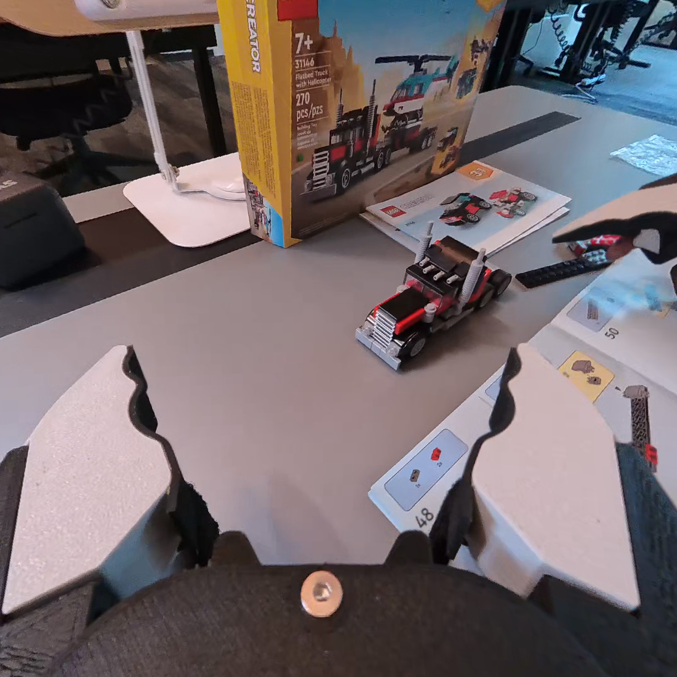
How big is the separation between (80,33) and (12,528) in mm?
310

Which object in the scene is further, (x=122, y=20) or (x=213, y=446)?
(x=122, y=20)

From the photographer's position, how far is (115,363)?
0.331 ft

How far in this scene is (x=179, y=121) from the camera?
2.576 meters

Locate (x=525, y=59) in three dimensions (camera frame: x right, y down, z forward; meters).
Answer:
(1.769, -2.636, 3.535)

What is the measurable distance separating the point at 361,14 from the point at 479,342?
0.783 ft

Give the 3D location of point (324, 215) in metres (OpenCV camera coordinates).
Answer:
(-0.014, -0.115, 0.337)

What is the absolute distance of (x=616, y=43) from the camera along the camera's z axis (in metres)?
4.094

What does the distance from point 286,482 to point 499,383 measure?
151 mm

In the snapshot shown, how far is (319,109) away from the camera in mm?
268

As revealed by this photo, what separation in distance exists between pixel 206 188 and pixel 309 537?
36.6cm

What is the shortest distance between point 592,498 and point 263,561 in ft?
0.469

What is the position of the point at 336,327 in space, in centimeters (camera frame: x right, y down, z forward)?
(-0.2, -0.6, 26.1)

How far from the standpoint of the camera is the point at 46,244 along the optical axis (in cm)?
27.9

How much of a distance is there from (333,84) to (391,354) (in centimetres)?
20.2

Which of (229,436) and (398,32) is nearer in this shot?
(229,436)

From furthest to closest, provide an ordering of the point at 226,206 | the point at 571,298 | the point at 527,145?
the point at 527,145, the point at 226,206, the point at 571,298

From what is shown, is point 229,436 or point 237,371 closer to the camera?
point 229,436

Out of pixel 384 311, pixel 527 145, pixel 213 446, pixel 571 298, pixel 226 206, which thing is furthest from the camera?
pixel 527 145

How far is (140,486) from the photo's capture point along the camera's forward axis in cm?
6.6

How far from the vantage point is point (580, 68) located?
131.33 inches

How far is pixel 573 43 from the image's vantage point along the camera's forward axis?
3.438 metres

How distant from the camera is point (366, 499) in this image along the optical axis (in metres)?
0.177
